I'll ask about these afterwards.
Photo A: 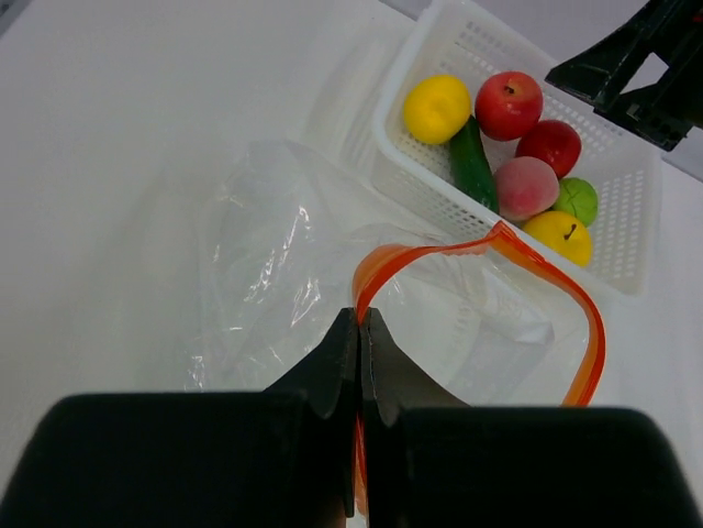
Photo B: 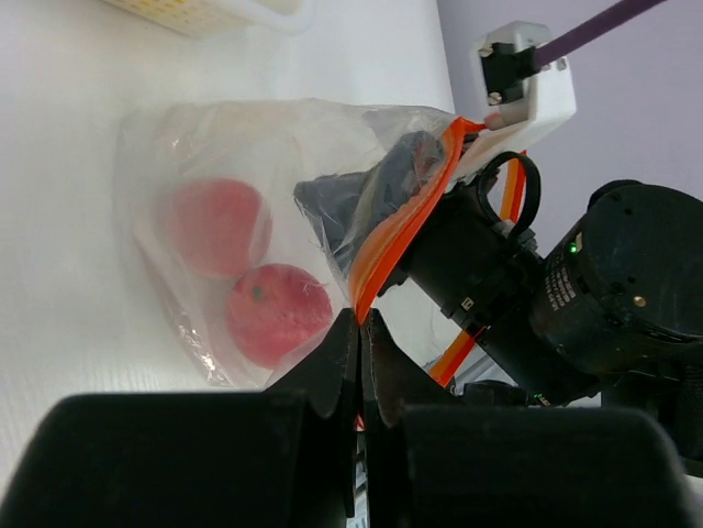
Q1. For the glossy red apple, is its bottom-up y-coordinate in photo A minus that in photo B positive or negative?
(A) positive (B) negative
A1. A

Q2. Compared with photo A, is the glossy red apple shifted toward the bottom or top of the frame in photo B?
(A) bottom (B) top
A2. A

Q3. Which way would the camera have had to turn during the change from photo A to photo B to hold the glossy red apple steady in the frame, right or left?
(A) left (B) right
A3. A

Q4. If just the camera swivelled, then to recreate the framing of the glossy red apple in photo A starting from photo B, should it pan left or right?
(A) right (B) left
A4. B

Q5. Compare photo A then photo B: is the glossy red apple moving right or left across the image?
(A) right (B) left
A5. B

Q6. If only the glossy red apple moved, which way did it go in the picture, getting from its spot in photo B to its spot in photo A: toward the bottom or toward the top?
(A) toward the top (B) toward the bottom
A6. A

